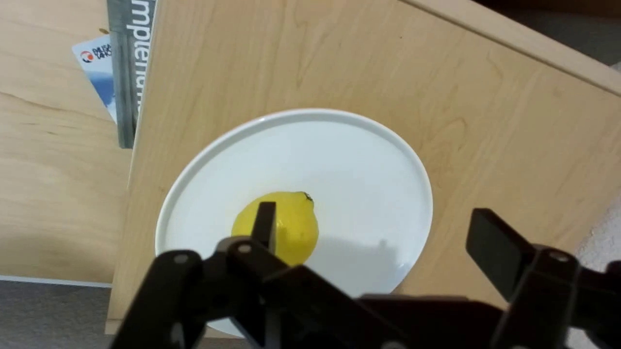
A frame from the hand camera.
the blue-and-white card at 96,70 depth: 28 cm.
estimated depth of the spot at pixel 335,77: 29 cm.
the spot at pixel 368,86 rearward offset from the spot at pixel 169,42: 5 cm.
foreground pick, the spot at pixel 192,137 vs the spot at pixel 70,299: The spot at pixel 192,137.
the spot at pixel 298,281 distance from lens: 9 cm.
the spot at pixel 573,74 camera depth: 34 cm.
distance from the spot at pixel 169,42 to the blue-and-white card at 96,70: 7 cm.
